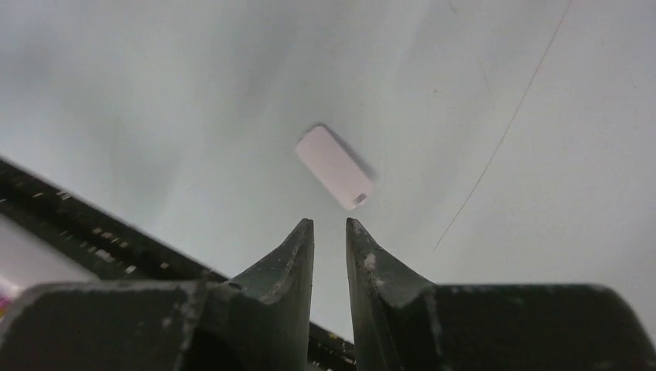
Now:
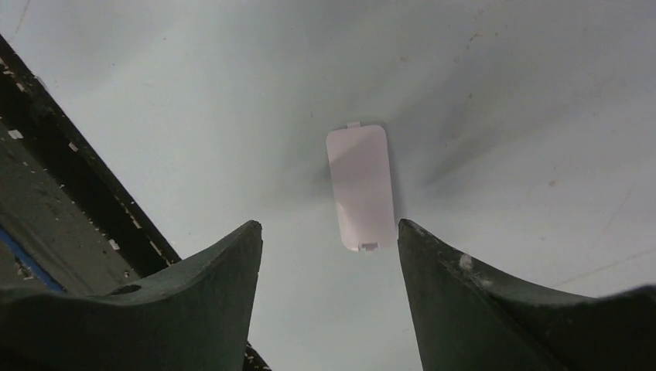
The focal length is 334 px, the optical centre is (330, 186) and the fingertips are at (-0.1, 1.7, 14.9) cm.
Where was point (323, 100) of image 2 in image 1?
[281, 133]
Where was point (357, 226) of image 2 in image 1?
[345, 189]
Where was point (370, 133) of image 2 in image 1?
[316, 132]
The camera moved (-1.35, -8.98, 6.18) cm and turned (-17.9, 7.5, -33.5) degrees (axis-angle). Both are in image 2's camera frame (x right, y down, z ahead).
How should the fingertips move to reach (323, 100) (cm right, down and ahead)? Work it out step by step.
Match in image 1: (281, 133)
Lens distortion: small
Without the rotation = (281, 133) rotated by (17.9, -7.5, 33.5) degrees = (305, -16)
Shift in y = -16 − 100 = -116 px
Pixels from centre = -16 − 186 = -202 px
Depth = (focal length × move down − pixels from centre × move ahead) / shift = (334 × (-8.98) − (-202) × 6.18) / (-116) = (-2999.32 − (-1248.36)) / (-116) = -1750.96 / (-116) = 15.1 cm
Right of the camera = (x − centre x) × depth / focal length = (323 − 330) × 15.1 / 334 = -0.3 cm
Down from the camera = (y − centre y) × depth / focal length = (100 − 186) × 15.1 / 334 = -3.9 cm
From the fingertips = (right, down, depth) − fingertips = (-0.3, -3.9, 15.1) − (-0.1, 1.7, 14.9) = (-0.2, -5.6, 0.2) cm
Would closing now pinch that exact spot? no
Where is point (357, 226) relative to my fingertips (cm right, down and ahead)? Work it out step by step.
Match in image 1: (345, 189)
Lens distortion: small
Without the rotation = (345, 189) rotated by (17.9, -7.5, 33.5) degrees = (330, 83)
Shift in y = 83 − 226 = -143 px
Pixels from centre = 83 − 186 = -103 px
Depth = (focal length × move down − pixels from centre × move ahead) / shift = (334 × (-8.98) − (-103) × 6.18) / (-143) = (-2999.32 − (-636.54)) / (-143) = -2362.78 / (-143) = 16.5 cm
Right of the camera = (x − centre x) × depth / focal length = (357 − 330) × 16.5 / 334 = 1.3 cm
Down from the camera = (y − centre y) × depth / focal length = (226 − 186) × 16.5 / 334 = 2.0 cm
From the fingertips = (right, down, depth) − fingertips = (1.3, 2.0, 16.5) − (-0.1, 1.7, 14.9) = (1.4, 0.3, 1.6) cm
Would closing now pinch that exact spot? maybe
